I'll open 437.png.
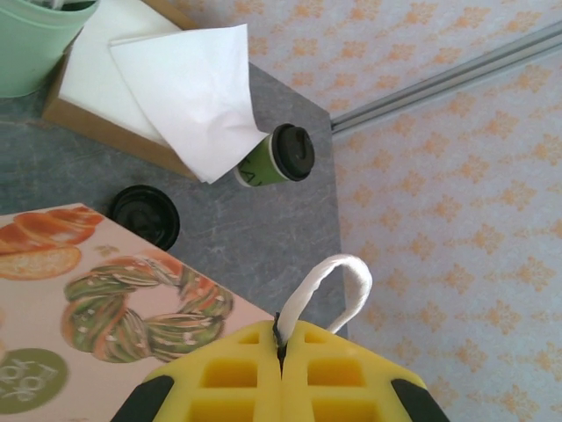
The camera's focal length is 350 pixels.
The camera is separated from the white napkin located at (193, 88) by forty-nine centimetres.
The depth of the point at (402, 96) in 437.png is seventy-eight centimetres.
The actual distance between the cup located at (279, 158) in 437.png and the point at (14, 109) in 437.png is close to thirty-one centimetres.
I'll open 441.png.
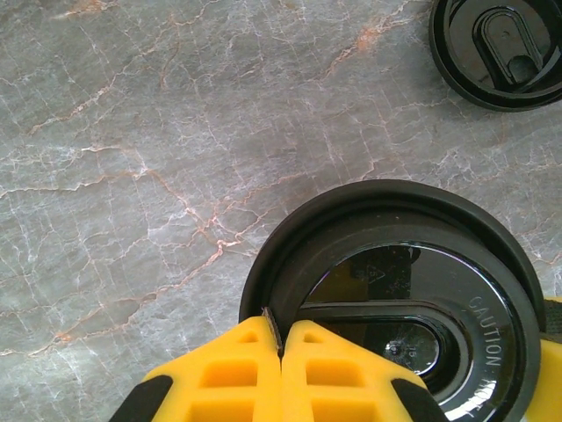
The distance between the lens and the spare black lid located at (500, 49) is nineteen centimetres.
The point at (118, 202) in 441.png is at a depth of twenty-two centimetres.
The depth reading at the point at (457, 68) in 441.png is eighteen centimetres.
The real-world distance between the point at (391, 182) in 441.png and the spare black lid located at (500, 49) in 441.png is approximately sixteen centimetres.
